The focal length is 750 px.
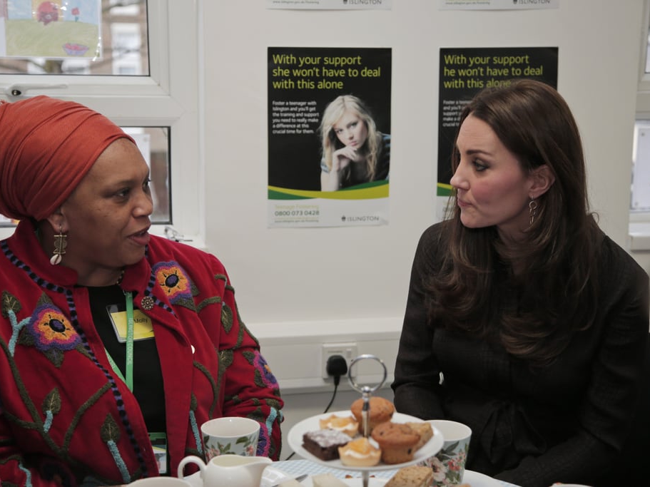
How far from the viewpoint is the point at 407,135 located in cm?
248

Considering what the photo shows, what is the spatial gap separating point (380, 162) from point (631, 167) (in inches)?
35.7

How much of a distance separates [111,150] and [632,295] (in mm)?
1236

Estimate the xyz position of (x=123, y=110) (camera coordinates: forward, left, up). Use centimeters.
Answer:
(245, 66, 43)

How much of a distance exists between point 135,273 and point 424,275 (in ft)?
2.37

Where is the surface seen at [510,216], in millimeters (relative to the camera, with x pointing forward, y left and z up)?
(1846, -452, 66)

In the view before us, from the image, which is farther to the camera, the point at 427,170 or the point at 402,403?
the point at 427,170

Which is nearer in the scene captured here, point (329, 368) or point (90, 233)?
point (90, 233)

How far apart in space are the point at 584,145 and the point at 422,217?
2.06 ft

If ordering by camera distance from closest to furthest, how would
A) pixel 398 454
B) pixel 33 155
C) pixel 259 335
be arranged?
pixel 398 454, pixel 33 155, pixel 259 335

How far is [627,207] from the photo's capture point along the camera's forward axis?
8.71ft

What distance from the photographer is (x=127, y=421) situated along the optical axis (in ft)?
5.19

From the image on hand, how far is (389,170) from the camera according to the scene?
248cm

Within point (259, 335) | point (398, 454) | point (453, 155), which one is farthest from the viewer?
point (259, 335)

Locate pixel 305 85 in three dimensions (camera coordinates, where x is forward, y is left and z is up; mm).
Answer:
(2398, 64, 503)

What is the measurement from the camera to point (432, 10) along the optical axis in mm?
2434

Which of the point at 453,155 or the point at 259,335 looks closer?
the point at 453,155

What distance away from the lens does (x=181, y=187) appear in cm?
255

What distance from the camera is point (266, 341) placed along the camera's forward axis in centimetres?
240

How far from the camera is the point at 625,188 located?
2646 mm

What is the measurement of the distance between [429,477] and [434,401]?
63 centimetres

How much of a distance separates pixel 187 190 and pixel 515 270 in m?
1.19

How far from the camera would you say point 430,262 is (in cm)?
196
